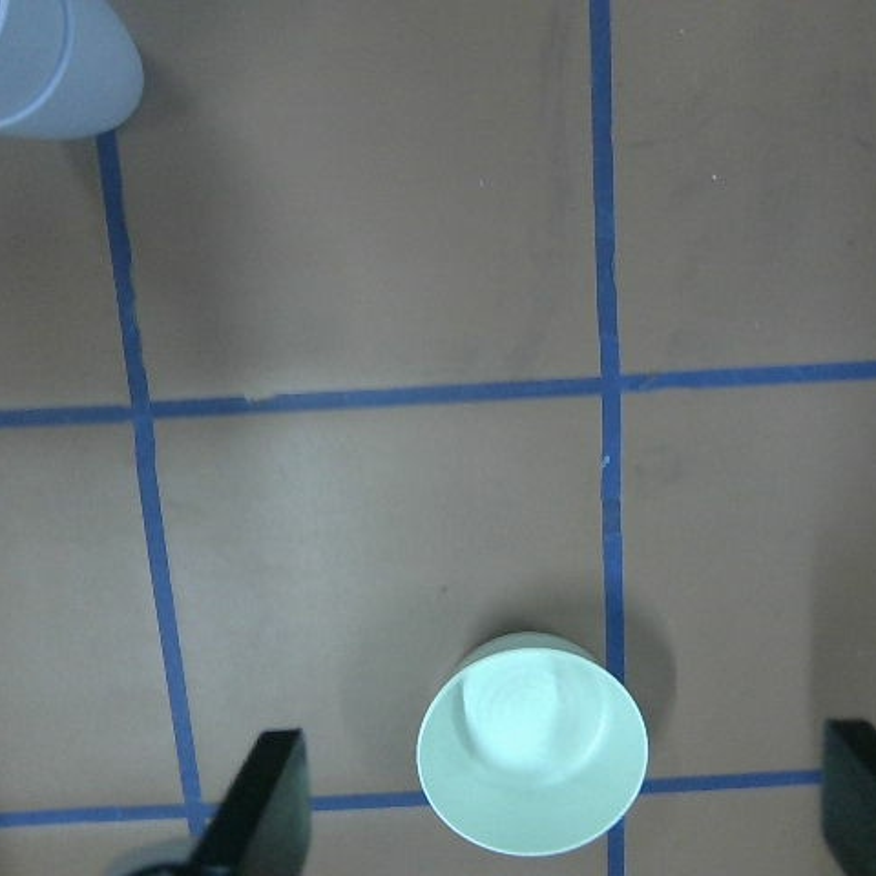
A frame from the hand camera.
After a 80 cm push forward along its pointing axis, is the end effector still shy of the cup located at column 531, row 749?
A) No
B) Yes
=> A
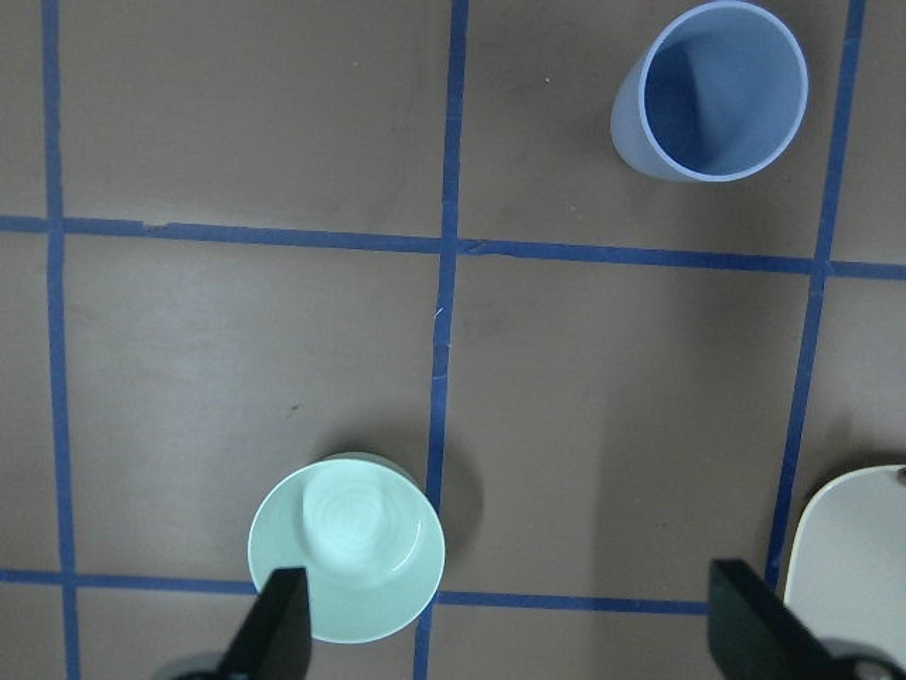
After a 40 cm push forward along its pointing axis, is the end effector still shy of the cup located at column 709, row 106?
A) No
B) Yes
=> A
